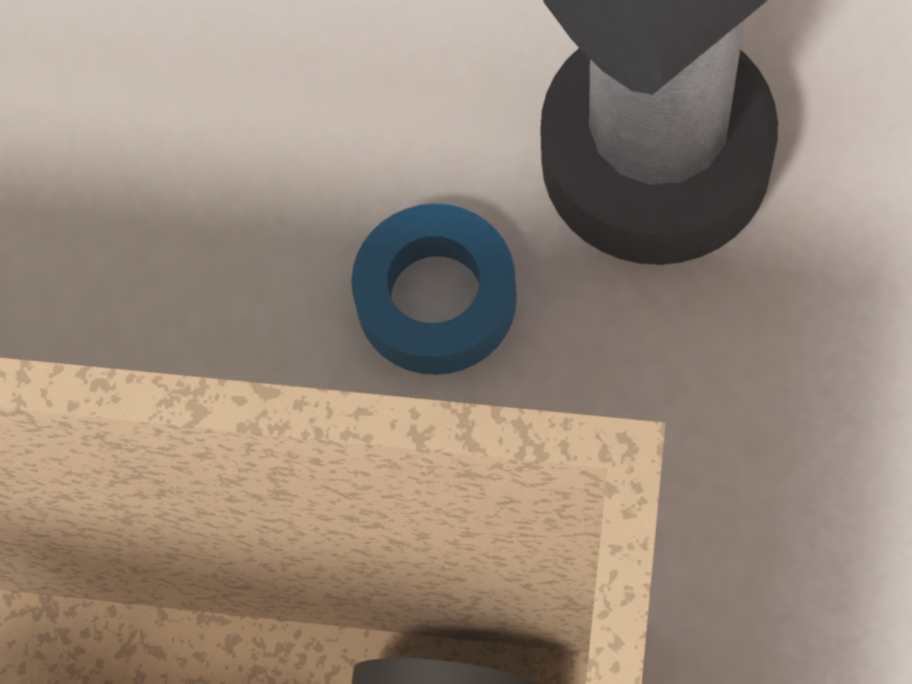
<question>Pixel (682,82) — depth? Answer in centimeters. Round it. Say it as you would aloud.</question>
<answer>sixty-nine centimetres</answer>
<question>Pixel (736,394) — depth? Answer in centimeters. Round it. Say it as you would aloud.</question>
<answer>seventy-eight centimetres</answer>
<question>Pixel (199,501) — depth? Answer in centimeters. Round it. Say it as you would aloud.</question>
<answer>sixty-two centimetres</answer>
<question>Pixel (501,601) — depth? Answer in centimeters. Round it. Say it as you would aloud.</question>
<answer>sixty-nine centimetres</answer>
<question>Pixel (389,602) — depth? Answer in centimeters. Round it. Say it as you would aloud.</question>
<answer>seventy-one centimetres</answer>
